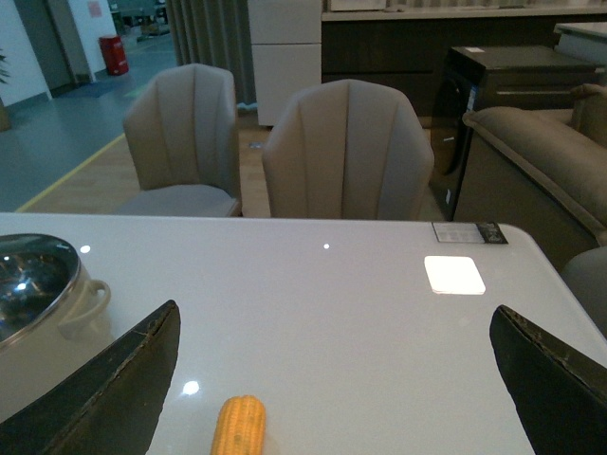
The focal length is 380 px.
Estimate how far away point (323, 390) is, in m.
0.478
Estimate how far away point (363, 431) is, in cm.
43.1
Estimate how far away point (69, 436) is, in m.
0.060
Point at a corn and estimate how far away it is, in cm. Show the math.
Pixel: (241, 421)
Edge pixels: (217, 425), (265, 425)
Size in pixels = 265 - 217 = 48 px
Real size: about 4.9 cm
Distance = focal length * real size / size in pixels = 380 * 4.9 / 48 = 38.8 cm
